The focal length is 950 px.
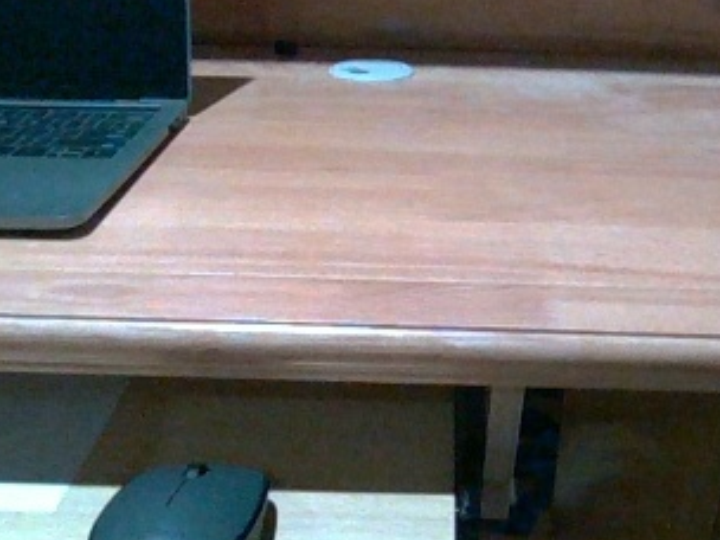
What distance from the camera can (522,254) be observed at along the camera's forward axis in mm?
418

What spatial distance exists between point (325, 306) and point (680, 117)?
0.357 metres

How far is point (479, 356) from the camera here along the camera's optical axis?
0.351m

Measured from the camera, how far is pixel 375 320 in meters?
0.362

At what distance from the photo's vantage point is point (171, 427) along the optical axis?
1.414 feet

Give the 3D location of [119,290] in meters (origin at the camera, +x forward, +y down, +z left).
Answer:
(0.388, 0.009, 0.096)

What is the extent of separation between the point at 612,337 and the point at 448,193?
162mm

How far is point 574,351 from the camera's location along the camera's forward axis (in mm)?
347

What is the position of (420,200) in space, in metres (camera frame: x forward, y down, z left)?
(0.482, -0.035, -0.031)

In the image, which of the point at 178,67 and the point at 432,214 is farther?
the point at 178,67

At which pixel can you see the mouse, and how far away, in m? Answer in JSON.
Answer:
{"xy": [178, 536], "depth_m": 0.322}

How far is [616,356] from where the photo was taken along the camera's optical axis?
346 millimetres

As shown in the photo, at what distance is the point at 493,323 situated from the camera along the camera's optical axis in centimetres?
35.9

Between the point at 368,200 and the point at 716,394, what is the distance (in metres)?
0.196

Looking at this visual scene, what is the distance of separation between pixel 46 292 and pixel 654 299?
24.4 cm

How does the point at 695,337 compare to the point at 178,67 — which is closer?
the point at 695,337

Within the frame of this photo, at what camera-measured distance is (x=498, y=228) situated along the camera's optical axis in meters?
0.445

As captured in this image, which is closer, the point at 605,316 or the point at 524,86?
the point at 605,316
